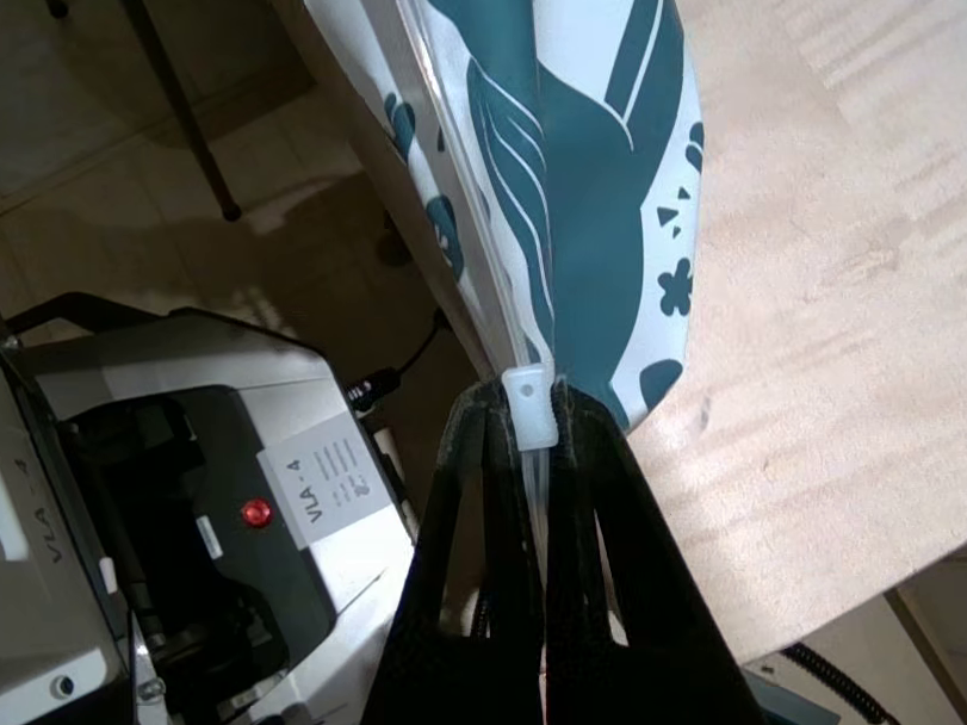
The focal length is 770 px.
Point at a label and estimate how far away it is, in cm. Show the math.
Location: (320, 466)
Edges: (299, 432), (346, 526)
Span in pixels = √((346 − 299)² + (526 − 432)²) = 105 px
Actual span ≈ 10.1 cm
Depth = focal length × actual span / span in pixels = 770 × 10.1 / 105 = 74.1 cm
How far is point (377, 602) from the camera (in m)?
0.72
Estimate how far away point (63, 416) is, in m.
0.74
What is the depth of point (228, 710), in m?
0.78
